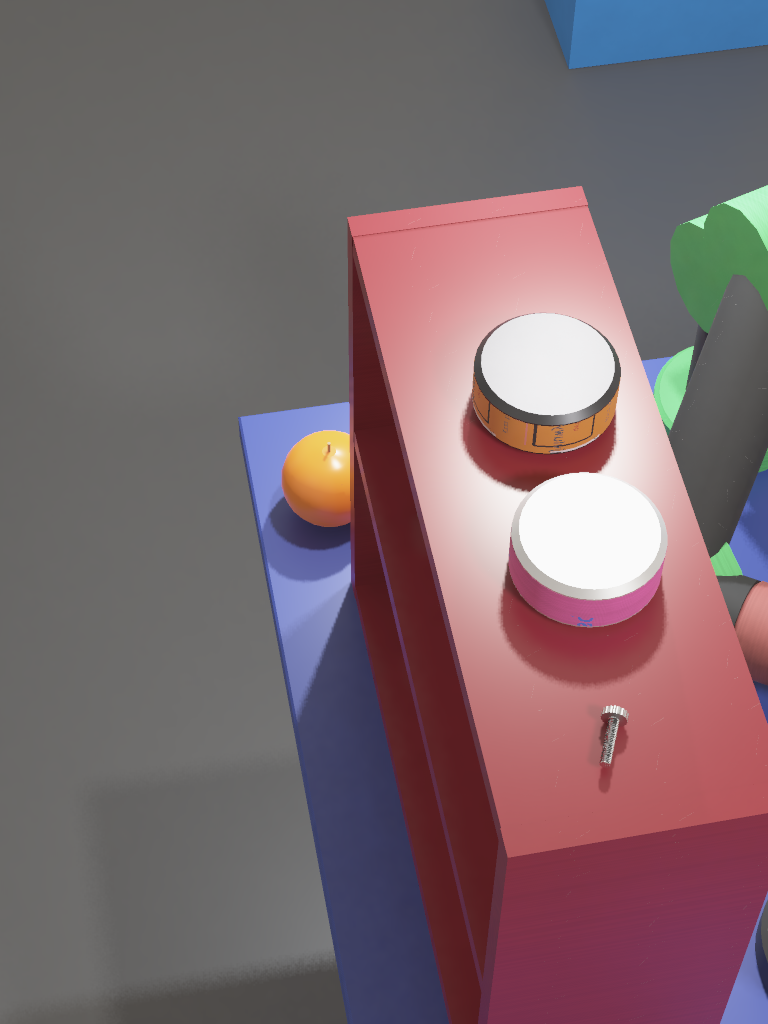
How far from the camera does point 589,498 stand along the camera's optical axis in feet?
3.679

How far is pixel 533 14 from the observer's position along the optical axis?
3016mm

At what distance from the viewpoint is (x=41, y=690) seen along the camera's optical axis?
91.61 inches

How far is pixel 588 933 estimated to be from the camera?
44.38 inches

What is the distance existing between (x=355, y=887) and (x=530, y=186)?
1534mm

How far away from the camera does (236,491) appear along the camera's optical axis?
98.24 inches

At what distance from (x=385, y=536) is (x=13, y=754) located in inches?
39.88

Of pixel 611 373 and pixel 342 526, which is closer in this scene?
pixel 611 373

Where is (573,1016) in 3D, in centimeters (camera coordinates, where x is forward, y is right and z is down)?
(122.3, 11.3, 30.2)

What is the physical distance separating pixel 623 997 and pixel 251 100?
193.0 centimetres

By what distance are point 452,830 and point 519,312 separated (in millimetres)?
320

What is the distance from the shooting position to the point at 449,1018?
1402mm

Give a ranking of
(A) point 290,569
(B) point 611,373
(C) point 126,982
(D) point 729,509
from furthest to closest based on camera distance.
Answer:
1. (C) point 126,982
2. (A) point 290,569
3. (D) point 729,509
4. (B) point 611,373

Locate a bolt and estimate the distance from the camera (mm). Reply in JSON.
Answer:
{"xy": [612, 722], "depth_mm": 1067}

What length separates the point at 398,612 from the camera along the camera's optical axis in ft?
4.437

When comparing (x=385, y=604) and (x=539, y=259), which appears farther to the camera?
(x=385, y=604)

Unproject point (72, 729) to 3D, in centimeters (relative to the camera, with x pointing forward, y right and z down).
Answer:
(229.7, -35.0, 24.4)

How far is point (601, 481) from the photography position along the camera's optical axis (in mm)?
1128
